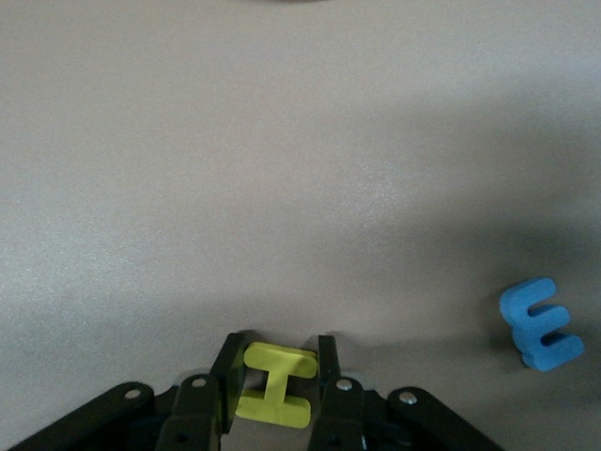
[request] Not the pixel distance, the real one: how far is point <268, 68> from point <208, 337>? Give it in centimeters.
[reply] Around 12.7 cm.
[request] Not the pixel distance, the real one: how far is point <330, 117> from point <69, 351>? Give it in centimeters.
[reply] Around 15.6 cm.
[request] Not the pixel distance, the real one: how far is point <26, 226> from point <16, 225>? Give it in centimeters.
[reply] Around 0.5 cm.
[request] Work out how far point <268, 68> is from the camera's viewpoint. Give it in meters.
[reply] Around 0.172 m.
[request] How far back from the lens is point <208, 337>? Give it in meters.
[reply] Around 0.159 m.
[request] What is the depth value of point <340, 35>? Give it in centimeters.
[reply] Around 17.5 cm.
